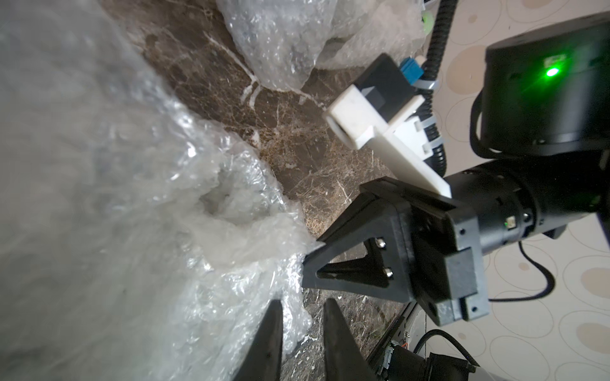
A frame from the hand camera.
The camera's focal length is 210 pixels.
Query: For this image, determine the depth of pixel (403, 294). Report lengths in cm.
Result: Around 14.5 centimetres.
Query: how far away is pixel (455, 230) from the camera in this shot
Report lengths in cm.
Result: Around 10.9 centimetres.
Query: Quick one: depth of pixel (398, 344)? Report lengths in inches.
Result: Around 16.9 inches.
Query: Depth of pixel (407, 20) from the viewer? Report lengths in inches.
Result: Around 9.1 inches.
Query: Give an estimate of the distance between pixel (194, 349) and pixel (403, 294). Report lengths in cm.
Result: Around 12.9 centimetres.
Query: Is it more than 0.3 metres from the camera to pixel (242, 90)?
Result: No.
